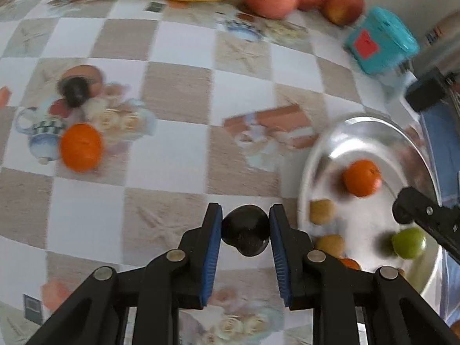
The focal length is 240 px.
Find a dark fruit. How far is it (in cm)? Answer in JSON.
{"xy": [245, 231], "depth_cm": 11.8}
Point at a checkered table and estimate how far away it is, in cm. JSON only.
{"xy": [175, 74], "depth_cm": 22.1}
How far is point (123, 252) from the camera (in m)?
0.155
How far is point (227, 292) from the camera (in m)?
0.168
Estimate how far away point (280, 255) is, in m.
0.089
